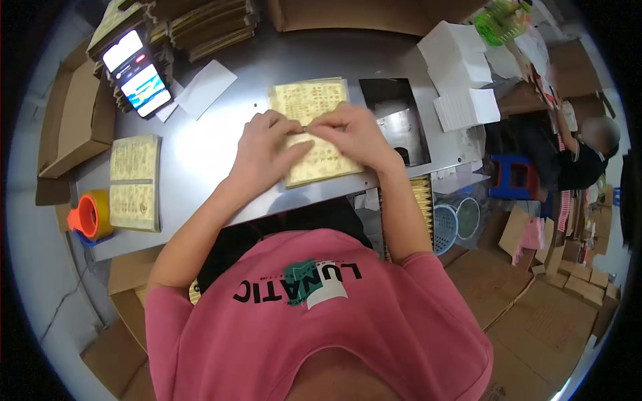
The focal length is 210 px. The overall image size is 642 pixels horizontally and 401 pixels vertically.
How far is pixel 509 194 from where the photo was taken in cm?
130.8

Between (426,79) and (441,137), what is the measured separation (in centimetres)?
15.3

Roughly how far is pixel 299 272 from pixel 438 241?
0.987 m

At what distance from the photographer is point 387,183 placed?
0.927 feet

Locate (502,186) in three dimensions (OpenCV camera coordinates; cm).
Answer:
(160.7, -13.7, 129.3)

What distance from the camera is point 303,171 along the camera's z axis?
0.296 m

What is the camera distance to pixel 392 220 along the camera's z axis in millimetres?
306

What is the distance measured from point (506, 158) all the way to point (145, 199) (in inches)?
90.46

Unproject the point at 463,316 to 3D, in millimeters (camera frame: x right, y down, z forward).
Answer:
(157, 127, 161)

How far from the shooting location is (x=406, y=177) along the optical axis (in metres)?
0.286

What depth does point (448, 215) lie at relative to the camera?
1012mm

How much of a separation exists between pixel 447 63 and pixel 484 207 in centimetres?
151.8

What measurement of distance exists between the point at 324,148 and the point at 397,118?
30.6 cm

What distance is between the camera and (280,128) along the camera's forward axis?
25.3 centimetres

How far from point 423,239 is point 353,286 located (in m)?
0.157

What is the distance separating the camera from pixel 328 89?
0.289 meters

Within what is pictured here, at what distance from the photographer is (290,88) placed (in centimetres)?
27.6

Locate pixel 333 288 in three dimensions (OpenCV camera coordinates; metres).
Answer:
(0.014, 0.104, 0.230)
